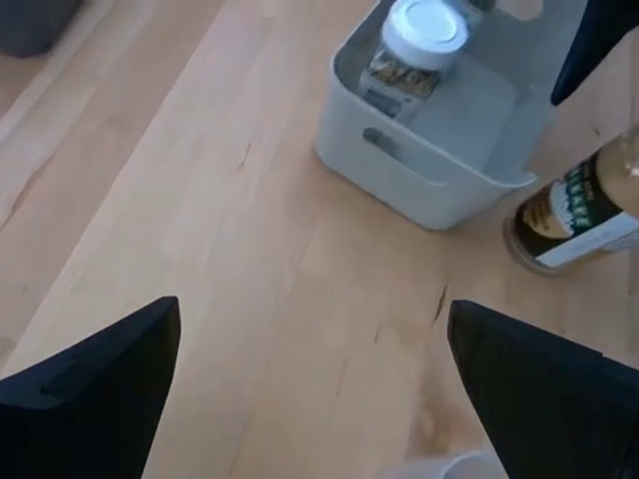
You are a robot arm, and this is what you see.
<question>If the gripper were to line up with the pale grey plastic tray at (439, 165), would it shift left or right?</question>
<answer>The answer is right.</answer>
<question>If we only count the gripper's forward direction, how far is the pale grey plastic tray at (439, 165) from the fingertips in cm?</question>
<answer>About 15.6 cm along the axis.</answer>
